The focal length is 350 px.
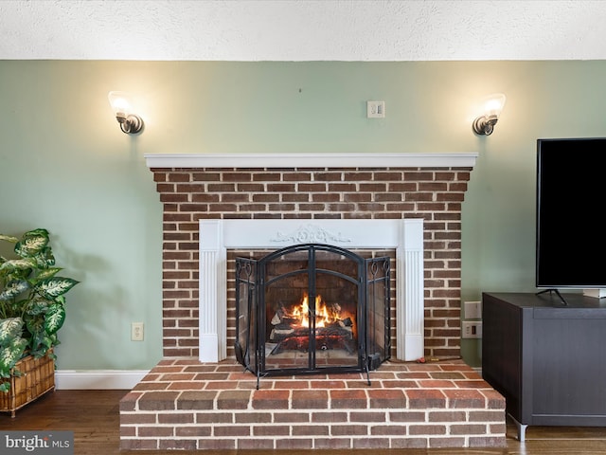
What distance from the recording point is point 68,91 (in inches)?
90.0

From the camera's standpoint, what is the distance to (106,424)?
1912 mm

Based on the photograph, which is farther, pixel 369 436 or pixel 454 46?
pixel 454 46

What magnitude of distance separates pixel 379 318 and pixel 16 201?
245cm

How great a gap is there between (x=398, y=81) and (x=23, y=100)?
8.02ft

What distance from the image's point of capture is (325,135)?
2.29 meters

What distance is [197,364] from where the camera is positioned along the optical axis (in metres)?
2.14

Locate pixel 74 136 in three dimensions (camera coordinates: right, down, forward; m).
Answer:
(-1.49, -0.60, 2.29)

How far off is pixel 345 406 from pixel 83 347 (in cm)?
174

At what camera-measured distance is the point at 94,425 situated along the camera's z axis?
1.90 meters

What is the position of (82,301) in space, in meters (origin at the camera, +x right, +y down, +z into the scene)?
(-1.45, 0.49, 2.30)

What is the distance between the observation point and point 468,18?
193 centimetres

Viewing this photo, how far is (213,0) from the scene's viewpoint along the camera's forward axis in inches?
71.1

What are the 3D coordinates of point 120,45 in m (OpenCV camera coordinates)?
(-1.12, -1.11, 2.15)

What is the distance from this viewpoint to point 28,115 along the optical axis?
2.28m

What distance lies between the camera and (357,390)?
183 centimetres

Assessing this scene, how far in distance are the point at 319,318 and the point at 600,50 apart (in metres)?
2.42

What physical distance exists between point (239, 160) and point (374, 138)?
0.88 m

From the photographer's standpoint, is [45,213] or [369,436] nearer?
[369,436]

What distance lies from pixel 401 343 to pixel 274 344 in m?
0.81
